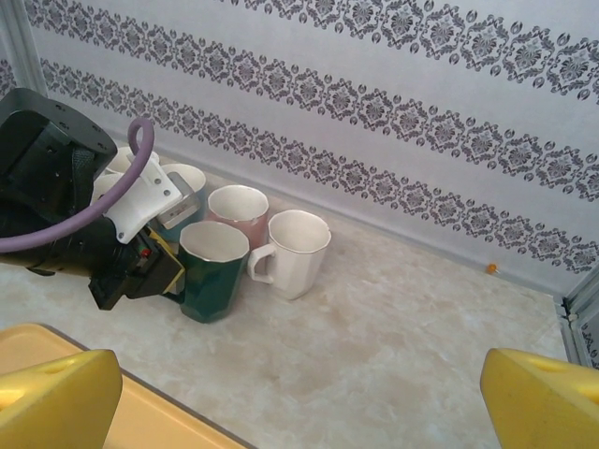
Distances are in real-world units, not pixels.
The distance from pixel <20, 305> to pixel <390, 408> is 19 inches.
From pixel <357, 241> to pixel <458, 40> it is 14 inches.
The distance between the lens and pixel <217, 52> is 26 inches.
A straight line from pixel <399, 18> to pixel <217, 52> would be 12 inches long.
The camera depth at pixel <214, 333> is 19 inches.
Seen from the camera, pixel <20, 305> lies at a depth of 18 inches.
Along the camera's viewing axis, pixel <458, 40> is 20 inches out.
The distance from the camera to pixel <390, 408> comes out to 17 inches.
